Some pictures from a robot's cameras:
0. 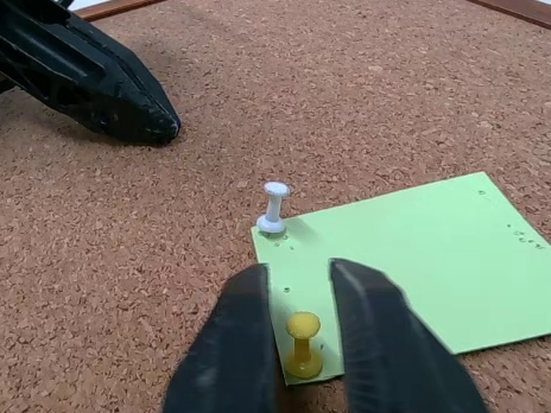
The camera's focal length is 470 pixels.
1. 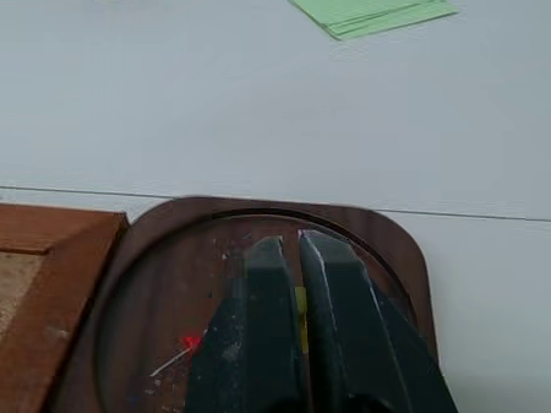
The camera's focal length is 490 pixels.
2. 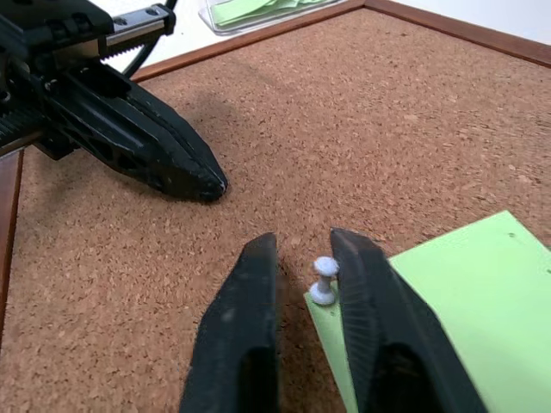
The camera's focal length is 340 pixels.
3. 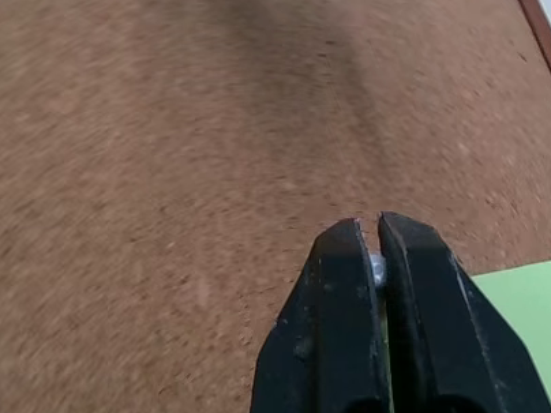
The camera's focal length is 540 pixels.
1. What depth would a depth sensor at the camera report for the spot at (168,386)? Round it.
13 cm
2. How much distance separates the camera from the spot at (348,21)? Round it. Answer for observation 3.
23 cm
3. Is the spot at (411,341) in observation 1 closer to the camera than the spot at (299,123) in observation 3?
Yes
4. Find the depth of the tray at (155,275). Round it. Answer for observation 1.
14 cm
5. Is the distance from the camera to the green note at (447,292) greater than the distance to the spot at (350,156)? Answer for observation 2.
No
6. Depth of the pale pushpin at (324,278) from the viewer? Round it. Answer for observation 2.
9 cm
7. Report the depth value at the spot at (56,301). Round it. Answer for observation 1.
13 cm
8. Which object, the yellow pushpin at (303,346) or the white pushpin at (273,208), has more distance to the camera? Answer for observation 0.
The white pushpin
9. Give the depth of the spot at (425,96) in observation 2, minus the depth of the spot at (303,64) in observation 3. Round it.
-4 cm
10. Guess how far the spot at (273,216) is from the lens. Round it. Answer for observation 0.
13 cm
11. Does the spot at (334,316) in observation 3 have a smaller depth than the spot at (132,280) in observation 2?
Yes
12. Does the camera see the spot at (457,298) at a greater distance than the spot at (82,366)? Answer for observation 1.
Yes
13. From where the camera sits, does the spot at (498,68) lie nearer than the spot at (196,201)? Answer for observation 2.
No
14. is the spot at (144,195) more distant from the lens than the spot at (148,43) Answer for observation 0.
No
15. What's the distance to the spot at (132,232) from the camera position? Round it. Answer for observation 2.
13 cm
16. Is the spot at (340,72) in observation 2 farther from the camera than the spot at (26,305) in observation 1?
Yes
